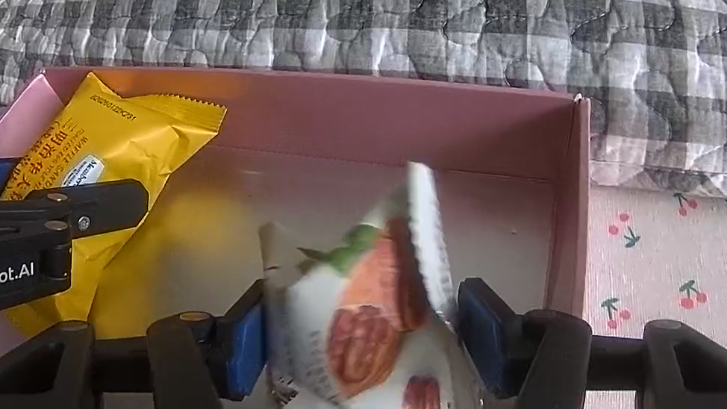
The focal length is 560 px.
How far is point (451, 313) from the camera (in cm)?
11.5
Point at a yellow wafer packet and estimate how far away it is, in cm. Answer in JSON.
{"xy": [103, 137], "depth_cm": 19.5}
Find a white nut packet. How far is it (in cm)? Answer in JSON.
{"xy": [364, 350], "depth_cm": 10.9}
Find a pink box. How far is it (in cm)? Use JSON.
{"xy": [306, 148], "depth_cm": 22.8}
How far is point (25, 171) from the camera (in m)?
0.18
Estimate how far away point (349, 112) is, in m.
0.20
